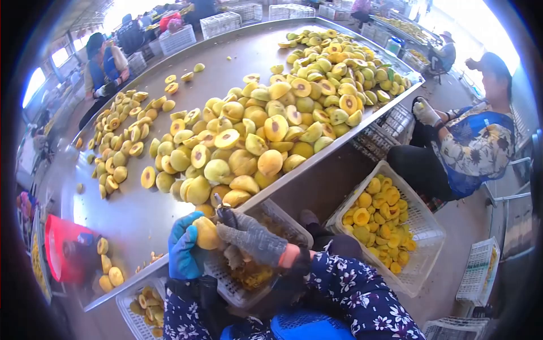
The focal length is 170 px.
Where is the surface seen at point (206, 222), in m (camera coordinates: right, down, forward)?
(-0.122, 0.081, 0.266)

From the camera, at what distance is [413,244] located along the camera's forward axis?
26.37 inches

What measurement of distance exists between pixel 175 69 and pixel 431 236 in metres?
1.701

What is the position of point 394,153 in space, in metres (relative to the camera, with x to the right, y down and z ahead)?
(0.486, -0.089, 0.617)

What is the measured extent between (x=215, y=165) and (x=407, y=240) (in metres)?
0.947

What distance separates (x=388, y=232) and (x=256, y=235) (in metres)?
0.584

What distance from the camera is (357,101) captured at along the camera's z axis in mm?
503

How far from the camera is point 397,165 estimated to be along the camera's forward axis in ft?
2.093

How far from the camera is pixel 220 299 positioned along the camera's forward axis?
1.359ft

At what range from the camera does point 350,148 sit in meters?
0.982

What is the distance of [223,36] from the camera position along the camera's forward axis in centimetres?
86.1

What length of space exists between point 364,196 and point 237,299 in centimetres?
60.2

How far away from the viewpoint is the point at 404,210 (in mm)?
621

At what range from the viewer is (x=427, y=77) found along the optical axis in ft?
5.057

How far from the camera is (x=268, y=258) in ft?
0.883

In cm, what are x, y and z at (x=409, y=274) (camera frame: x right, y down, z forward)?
(62.2, 47.5, 54.8)

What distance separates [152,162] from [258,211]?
50.8 centimetres

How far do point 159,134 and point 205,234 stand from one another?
0.510m
